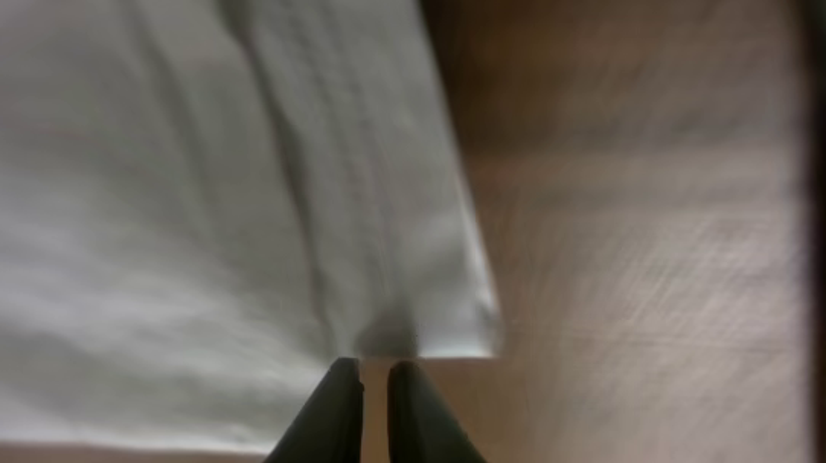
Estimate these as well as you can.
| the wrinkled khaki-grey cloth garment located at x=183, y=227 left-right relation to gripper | left |
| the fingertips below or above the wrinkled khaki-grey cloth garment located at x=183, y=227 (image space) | below |
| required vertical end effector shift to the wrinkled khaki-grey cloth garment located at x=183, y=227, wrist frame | up 0.9 inches |
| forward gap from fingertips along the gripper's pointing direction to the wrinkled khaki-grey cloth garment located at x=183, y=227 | 0.8 inches |
